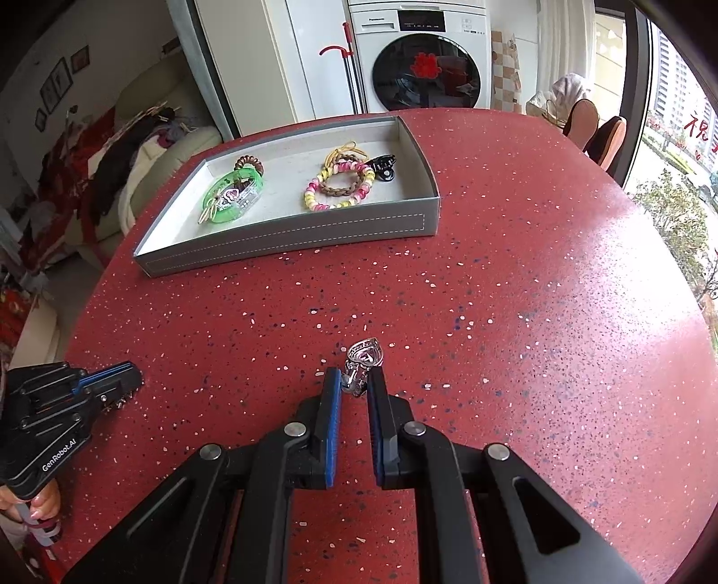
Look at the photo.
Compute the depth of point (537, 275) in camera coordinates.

About 169 mm.

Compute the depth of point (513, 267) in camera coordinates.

About 177 mm.

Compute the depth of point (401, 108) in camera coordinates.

About 1030 mm.

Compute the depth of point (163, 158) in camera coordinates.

About 762 mm.

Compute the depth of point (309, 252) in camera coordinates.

About 217 mm.

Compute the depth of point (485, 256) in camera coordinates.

About 186 mm.

